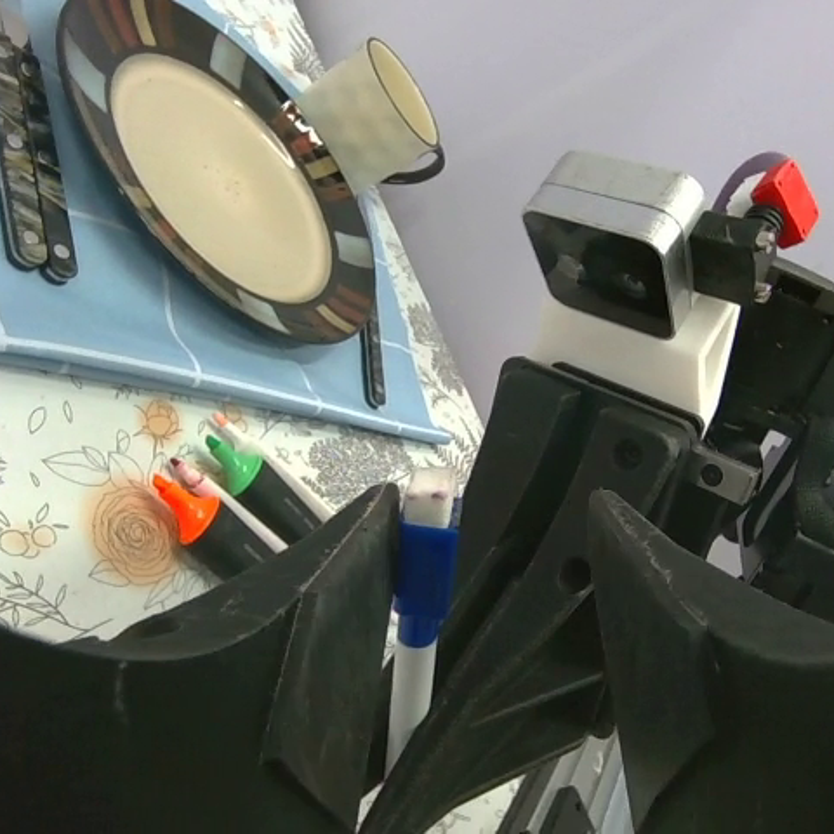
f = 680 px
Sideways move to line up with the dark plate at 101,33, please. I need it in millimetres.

201 left

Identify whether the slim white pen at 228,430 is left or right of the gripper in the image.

left

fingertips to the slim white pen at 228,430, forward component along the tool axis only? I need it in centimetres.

12.8

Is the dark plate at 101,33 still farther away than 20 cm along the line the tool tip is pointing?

yep

